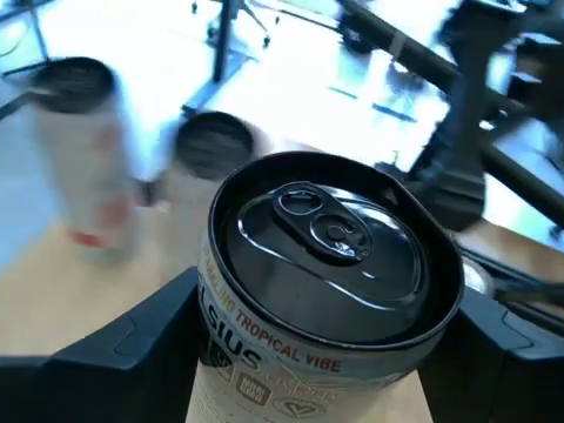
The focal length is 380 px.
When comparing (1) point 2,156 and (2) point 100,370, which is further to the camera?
(1) point 2,156

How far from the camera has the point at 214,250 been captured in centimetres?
7.3

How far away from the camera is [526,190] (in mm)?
698

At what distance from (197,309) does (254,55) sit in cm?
269.2

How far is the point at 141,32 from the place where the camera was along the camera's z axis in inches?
94.57

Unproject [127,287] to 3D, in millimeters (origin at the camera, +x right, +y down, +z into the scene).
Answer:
(-124, 61, 297)

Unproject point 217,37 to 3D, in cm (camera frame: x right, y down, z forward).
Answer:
(-35.6, -95.9, 207.4)

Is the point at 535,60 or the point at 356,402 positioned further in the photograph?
the point at 535,60

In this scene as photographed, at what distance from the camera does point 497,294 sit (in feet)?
1.800

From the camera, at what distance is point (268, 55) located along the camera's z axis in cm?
259.6

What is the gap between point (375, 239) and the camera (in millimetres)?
86

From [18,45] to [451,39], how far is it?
2330mm

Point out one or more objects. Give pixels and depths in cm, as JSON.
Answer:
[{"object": "slim silver can", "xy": [330, 306], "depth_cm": 7.3}]

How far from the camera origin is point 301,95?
2.381m

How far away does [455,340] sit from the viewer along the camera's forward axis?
0.074 meters

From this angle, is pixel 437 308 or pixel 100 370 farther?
pixel 437 308

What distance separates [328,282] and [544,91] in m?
0.260

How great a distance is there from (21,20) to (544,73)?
2759 millimetres
